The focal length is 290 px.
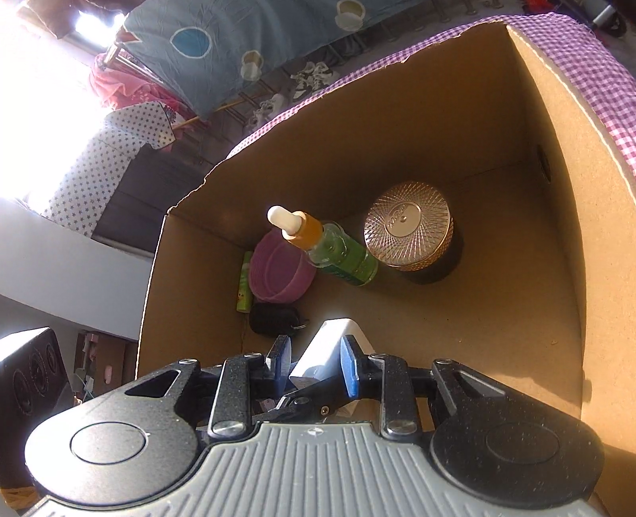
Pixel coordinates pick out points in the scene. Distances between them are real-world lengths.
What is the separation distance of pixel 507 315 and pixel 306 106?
0.161 m

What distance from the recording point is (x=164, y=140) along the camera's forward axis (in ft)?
3.376

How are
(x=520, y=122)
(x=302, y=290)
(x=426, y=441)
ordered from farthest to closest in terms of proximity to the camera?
(x=302, y=290)
(x=520, y=122)
(x=426, y=441)

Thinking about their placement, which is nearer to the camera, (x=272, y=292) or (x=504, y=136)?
(x=504, y=136)

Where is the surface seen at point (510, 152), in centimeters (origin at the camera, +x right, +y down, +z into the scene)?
(12.4, -7.5, 14.8)

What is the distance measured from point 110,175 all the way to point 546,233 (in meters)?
1.161

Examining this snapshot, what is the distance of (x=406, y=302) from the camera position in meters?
0.188

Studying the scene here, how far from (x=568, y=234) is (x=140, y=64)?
5.934 feet

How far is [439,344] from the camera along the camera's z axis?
0.164 meters

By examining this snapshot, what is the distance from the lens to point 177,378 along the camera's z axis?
7.6 cm

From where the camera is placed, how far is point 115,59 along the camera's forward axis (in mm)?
1014

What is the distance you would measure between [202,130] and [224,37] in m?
0.613

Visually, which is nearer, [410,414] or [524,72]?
[410,414]

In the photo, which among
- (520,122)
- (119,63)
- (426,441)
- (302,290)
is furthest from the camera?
(119,63)

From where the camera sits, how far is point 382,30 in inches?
38.32

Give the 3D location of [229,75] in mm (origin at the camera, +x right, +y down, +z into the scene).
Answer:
(-428, -976, 1203)

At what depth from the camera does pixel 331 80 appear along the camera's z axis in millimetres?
1085

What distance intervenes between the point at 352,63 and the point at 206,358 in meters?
1.360

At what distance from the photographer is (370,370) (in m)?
0.097

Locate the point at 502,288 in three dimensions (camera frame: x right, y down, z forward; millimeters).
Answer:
(109, 10, 149)

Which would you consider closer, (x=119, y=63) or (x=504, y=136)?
(x=504, y=136)

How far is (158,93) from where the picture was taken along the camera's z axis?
126.1 cm
